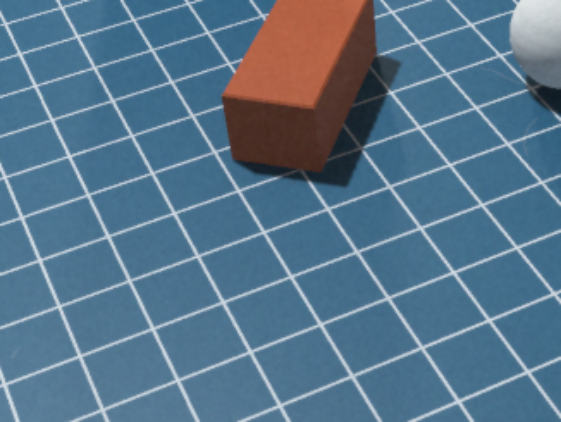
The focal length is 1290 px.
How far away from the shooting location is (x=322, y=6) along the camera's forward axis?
1.569 ft

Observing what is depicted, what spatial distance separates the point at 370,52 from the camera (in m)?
0.495

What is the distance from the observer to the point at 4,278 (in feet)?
1.424

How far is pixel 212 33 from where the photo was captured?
52.4 cm

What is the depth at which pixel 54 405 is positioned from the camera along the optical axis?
39.2 centimetres

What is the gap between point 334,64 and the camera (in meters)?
0.452

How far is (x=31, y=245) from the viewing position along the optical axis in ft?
1.457

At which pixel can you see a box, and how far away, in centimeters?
[302,76], 44.8 centimeters
